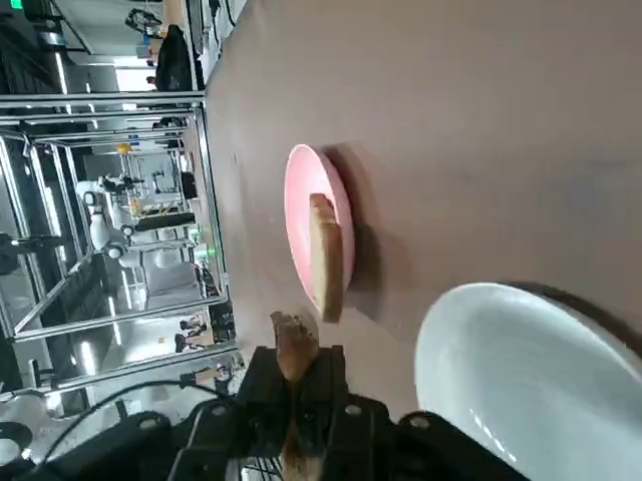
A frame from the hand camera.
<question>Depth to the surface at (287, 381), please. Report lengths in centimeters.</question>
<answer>Approximately 12.4 centimeters.</answer>
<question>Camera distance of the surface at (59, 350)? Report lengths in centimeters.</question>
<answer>I'd say 548.7 centimeters.</answer>
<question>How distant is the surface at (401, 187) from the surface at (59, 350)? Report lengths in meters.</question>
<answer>6.627 meters</answer>
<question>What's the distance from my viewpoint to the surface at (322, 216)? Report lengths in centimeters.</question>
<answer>Maybe 38.2 centimeters.</answer>
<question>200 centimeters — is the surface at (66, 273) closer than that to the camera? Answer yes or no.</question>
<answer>no</answer>
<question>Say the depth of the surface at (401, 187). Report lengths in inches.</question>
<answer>Looks like 12.3 inches.</answer>
